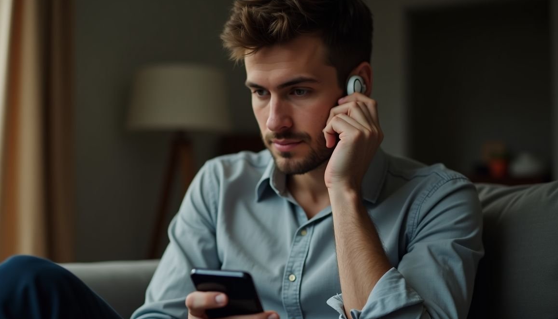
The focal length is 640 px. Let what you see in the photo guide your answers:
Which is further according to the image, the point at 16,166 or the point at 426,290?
the point at 16,166

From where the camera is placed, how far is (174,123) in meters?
3.21

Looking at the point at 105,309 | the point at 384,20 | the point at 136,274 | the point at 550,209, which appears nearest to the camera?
the point at 105,309

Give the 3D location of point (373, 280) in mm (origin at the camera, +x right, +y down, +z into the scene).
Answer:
(178, 227, 1205)

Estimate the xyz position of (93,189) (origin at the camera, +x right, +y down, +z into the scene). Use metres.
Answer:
(-0.99, 0.16, 3.40)

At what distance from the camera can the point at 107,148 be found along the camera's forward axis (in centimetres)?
349

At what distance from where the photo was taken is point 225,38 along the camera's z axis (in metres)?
1.54

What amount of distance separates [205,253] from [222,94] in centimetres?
201

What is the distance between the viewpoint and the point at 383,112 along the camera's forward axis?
204 inches

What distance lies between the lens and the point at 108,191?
3.51 m

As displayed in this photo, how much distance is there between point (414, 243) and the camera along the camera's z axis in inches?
53.5

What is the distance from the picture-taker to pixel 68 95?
2.89 meters

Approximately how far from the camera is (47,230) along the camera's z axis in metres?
2.77

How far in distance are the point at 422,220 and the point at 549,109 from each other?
5.55 meters

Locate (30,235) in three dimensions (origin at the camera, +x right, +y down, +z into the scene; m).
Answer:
(-1.04, 0.32, 2.65)

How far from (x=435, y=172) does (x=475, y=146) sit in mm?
5514

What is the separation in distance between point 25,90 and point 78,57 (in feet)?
2.09

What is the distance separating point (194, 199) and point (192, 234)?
101mm

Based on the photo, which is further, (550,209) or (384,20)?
(384,20)

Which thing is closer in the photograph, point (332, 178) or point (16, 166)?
point (332, 178)

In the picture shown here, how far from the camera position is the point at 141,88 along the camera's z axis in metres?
3.34

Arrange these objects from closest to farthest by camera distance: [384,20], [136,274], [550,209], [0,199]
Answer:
[550,209] < [136,274] < [0,199] < [384,20]

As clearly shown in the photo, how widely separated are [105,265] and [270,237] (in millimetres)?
458
